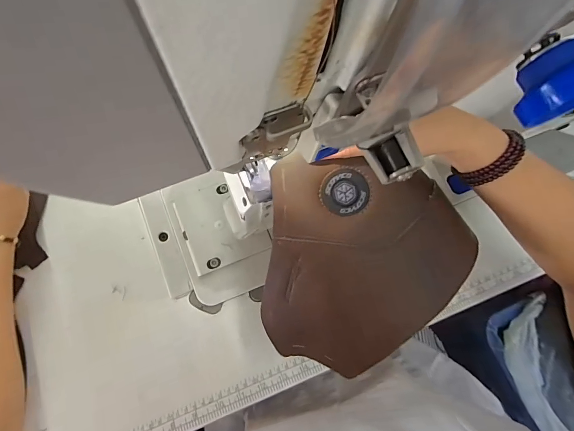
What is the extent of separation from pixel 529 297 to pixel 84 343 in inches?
26.21

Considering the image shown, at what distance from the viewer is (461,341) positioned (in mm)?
650

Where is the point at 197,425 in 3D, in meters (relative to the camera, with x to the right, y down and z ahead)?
(-0.099, 0.229, 0.378)

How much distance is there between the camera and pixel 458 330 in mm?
659

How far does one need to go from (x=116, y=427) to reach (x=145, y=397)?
40 mm

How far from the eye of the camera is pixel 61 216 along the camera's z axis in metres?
0.430

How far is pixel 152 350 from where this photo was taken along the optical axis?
402mm

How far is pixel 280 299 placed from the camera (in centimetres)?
27.7

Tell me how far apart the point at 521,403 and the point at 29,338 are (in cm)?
68.4

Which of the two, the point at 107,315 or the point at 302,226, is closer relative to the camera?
the point at 302,226

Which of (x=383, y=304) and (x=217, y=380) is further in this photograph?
(x=217, y=380)

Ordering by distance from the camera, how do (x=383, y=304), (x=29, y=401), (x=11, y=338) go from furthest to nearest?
(x=29, y=401)
(x=11, y=338)
(x=383, y=304)

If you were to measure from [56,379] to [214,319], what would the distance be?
18.7cm

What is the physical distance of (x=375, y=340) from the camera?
0.264m

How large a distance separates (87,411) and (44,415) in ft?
0.151

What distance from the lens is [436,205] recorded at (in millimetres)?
287

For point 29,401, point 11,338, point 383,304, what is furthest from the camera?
point 29,401

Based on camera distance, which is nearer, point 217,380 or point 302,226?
point 302,226

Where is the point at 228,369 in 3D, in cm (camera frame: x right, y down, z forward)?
(-6.8, 17.7, 39.6)

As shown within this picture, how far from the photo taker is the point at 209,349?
403 mm

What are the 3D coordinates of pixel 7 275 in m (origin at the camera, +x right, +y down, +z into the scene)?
(-0.270, 0.058, 0.314)

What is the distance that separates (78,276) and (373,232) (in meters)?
0.364

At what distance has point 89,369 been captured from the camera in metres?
0.387
